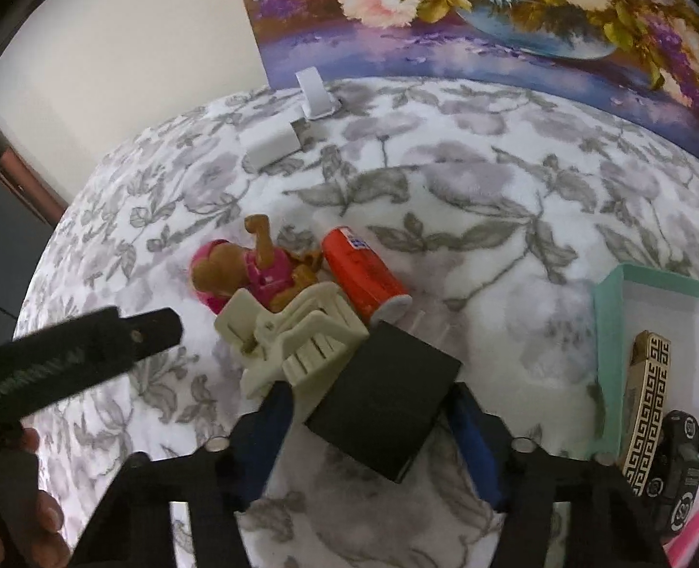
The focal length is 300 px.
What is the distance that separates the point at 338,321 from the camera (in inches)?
4.55

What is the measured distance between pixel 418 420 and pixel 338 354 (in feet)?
0.131

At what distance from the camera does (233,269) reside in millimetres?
139

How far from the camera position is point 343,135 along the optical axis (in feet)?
0.724

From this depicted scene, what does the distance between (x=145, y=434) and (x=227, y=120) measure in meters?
0.334

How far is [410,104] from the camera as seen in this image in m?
0.226

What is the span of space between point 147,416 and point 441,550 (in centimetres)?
18.4

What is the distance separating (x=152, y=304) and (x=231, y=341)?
0.116 metres

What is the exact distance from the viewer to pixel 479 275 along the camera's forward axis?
14.0 centimetres

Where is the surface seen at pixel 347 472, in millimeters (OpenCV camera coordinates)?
(-2, 83, 112)

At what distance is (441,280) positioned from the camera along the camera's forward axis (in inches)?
5.67

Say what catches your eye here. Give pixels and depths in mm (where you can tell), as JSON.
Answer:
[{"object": "gold patterned bar", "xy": [650, 402]}, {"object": "black square plastic charger block", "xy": [386, 404], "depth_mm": 97}, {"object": "teal-rimmed white cardboard tray", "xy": [609, 344], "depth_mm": 93}]

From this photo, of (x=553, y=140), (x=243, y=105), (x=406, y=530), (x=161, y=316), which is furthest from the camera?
(x=243, y=105)

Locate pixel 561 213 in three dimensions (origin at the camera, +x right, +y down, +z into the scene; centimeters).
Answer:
(12.8, -4.6, 14.4)

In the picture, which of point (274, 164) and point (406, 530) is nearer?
point (406, 530)

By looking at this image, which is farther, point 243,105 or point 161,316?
point 243,105

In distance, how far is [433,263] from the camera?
14.9 centimetres

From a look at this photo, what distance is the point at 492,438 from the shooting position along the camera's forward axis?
72mm
